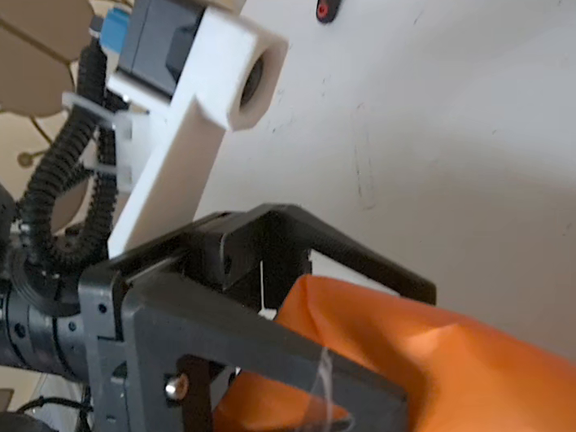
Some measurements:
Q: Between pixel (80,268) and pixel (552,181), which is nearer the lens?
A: Pixel (80,268).
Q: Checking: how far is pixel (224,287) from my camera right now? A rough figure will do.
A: 21cm.
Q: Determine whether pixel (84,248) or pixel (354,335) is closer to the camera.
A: Pixel (354,335).
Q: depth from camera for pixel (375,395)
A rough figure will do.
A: 14cm.
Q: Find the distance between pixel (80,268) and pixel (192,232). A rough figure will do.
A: 4cm.
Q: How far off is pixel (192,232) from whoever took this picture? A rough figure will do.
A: 21cm.
